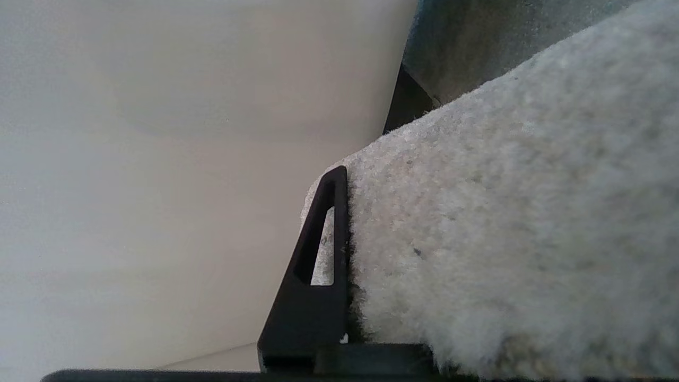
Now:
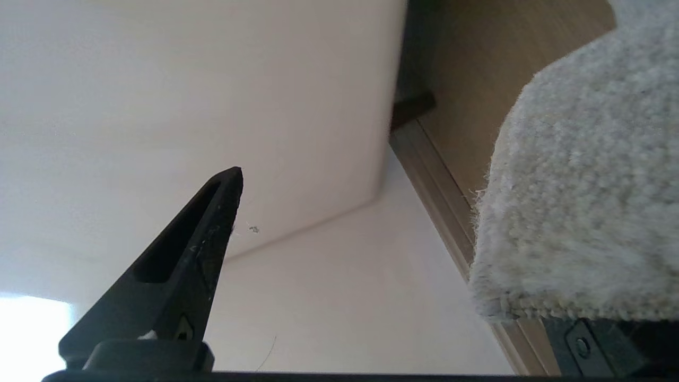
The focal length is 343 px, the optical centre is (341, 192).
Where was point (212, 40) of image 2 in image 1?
[186, 220]
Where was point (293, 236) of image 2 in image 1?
[230, 351]
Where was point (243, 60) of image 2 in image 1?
[210, 232]
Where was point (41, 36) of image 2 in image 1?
[30, 214]
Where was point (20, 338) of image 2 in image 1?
out of view
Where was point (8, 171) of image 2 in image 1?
out of view
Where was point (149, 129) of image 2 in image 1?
[107, 273]
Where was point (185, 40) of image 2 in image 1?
[161, 219]
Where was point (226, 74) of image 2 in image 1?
[192, 240]
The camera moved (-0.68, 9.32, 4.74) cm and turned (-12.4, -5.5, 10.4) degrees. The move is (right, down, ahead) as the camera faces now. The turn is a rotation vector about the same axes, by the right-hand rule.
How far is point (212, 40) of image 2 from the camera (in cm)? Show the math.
Match in image 1: (186, 220)
Lens distortion: small
Without the rotation = (186, 220) rotated by (12.4, 5.5, -10.4) degrees = (225, 170)
Parallax in y = 170 − 40 = 130 px
Pixels from centre = 170 − 192 = -22 px
Depth = (focal length × move down − pixels from centre × move ahead) ÷ parallax = (343 × 9.32 − (-22) × 4.74) ÷ 130 = (3196.76 − (-104.28)) ÷ 130 = 3301.04 ÷ 130 = 25.4 cm
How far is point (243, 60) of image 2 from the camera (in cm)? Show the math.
Match in image 1: (210, 232)
Lens distortion: small
Without the rotation = (210, 232) rotated by (12.4, 5.5, -10.4) degrees = (250, 177)
Parallax in y = 177 − 60 = 117 px
Pixels from centre = 177 − 192 = -15 px
Depth = (focal length × move down − pixels from centre × move ahead) ÷ parallax = (343 × 9.32 − (-15) × 4.74) ÷ 117 = (3196.76 − (-71.1)) ÷ 117 = 3267.86 ÷ 117 = 27.9 cm
